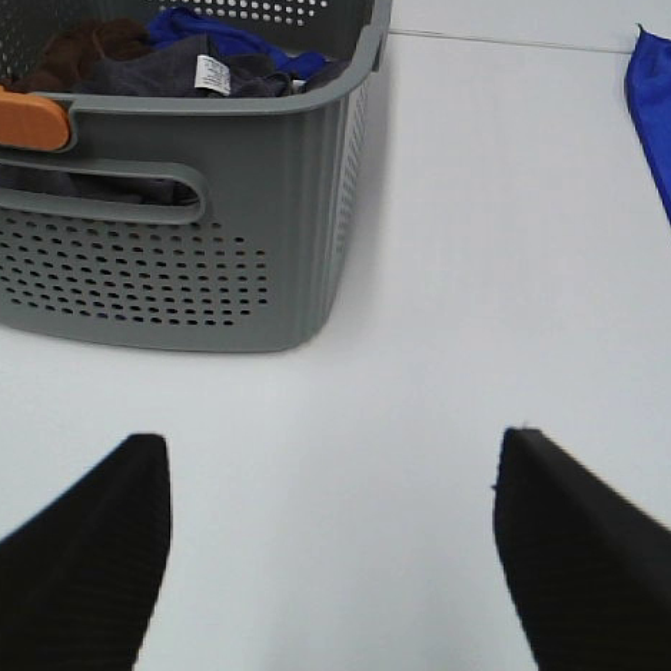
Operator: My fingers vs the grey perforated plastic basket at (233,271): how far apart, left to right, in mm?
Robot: left 47 mm
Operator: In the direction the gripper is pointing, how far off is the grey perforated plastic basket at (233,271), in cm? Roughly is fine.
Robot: 25 cm
